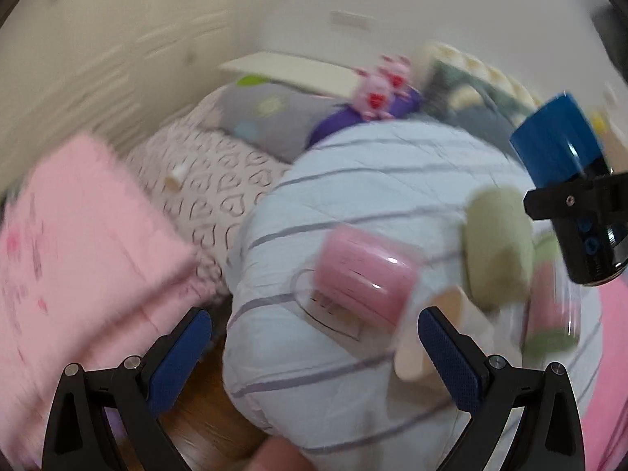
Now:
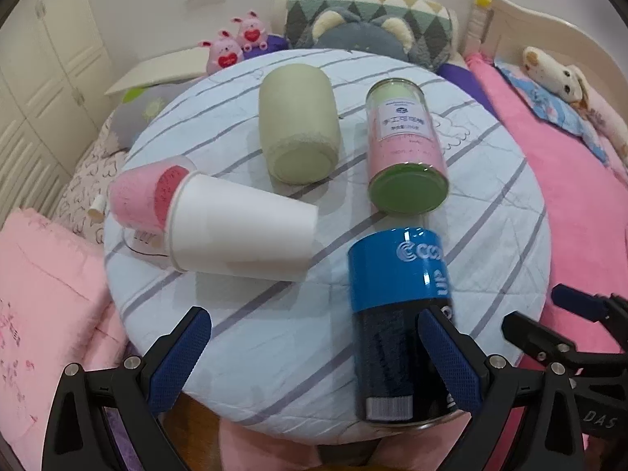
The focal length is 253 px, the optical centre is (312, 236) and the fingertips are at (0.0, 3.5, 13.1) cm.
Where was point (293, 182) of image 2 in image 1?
[483, 303]
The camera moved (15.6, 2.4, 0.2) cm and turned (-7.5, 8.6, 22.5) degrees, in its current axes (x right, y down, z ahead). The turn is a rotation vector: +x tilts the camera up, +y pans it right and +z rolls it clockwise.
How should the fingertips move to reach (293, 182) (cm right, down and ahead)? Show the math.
Match in image 1: (483, 303)
Lens distortion: too large to triangulate
Depth by eye ≈ 21.9 cm
Right of the camera = (x - centre x) * depth / focal length = (293 - 312) * 21.9 / 253 = -1.6 cm
Down from the camera = (y - centre y) * depth / focal length = (182 - 236) * 21.9 / 253 = -4.7 cm
Offset = (right, down, depth) - fingertips = (-1.6, -4.7, 21.9) - (0.0, 3.5, 13.1) = (-1.6, -8.2, 8.8) cm
Between the fingers? no
